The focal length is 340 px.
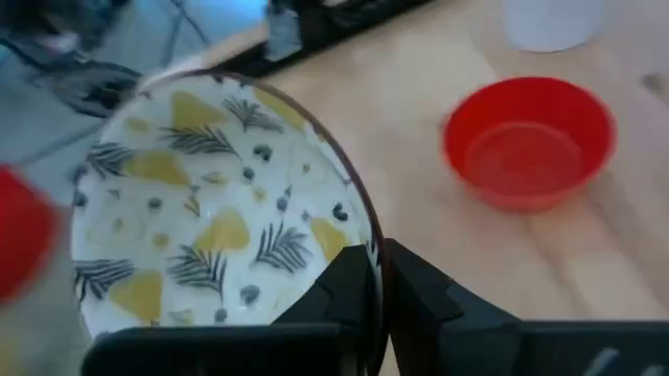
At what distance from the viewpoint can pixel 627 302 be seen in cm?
22.1

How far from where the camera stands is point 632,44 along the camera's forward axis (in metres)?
0.318

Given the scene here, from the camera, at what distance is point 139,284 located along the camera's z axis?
0.145m

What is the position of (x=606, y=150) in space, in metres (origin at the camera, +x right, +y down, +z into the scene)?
(0.189, -0.028, 0.234)

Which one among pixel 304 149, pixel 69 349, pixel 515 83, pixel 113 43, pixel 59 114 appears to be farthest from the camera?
pixel 113 43

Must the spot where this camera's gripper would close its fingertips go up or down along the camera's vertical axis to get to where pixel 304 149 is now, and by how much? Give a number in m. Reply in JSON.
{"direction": "up", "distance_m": 0.034}

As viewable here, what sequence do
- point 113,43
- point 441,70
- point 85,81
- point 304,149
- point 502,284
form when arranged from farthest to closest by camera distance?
point 113,43 > point 85,81 > point 441,70 > point 502,284 > point 304,149

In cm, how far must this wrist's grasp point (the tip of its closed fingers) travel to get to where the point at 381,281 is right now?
2.4

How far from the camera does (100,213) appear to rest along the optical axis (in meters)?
0.144

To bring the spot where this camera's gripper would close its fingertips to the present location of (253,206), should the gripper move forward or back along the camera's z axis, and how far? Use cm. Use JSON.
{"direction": "forward", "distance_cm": 3.6}

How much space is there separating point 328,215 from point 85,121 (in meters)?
3.318

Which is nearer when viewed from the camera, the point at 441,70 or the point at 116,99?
the point at 441,70

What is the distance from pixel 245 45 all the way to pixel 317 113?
267 mm

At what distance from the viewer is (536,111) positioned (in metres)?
0.300

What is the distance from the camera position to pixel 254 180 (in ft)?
0.468

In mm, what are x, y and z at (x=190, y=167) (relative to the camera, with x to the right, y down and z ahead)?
(-64, -10, 148)

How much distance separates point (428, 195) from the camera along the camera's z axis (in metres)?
0.316

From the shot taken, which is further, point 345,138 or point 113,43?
point 113,43

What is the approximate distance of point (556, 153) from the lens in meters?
0.288

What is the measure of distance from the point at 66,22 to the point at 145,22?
81.7 centimetres

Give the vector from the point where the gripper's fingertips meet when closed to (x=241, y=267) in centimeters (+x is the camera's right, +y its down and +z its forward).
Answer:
(-5.1, 1.4, 3.7)

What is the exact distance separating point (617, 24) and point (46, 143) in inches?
140.63

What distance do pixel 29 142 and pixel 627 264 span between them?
386.2 centimetres

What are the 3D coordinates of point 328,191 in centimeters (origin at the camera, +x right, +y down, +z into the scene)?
(-0.3, 0.0, 12.3)

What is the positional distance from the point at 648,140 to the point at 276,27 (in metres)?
0.494

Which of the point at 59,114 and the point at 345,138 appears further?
the point at 59,114

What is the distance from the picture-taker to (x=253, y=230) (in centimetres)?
14.6
